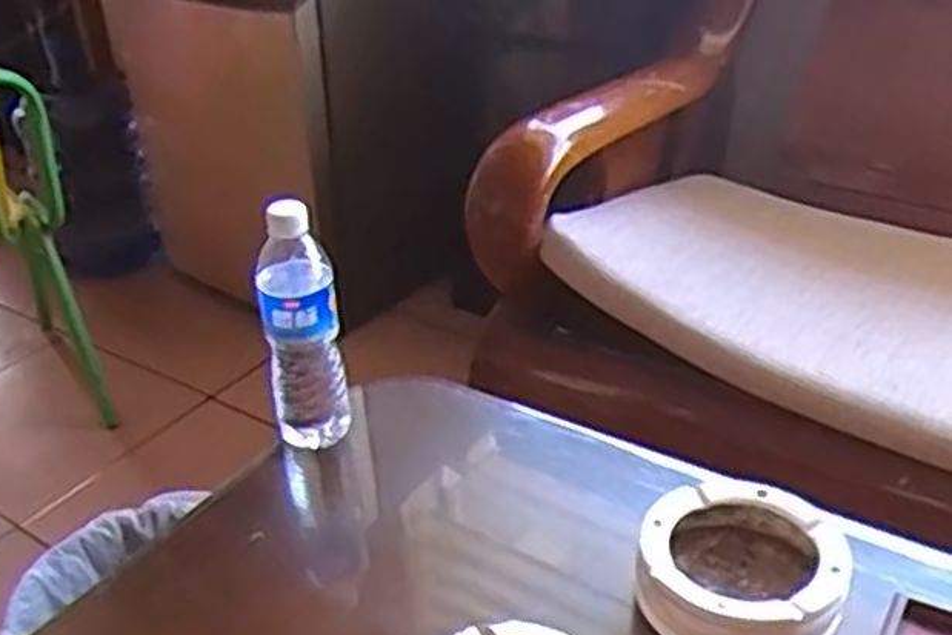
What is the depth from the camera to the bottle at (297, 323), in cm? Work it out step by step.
Edges: (283, 197), (315, 450)
Physical span parallel to the image plane: about 22.5 cm
Span in the image = sqrt((315 - 283)^2 + (450 - 197)^2) = 255 px
Focal length: about 1050 px
Distance = focal length * physical span / span in the image = 1050 * 22.5 / 255 = 92.6 cm
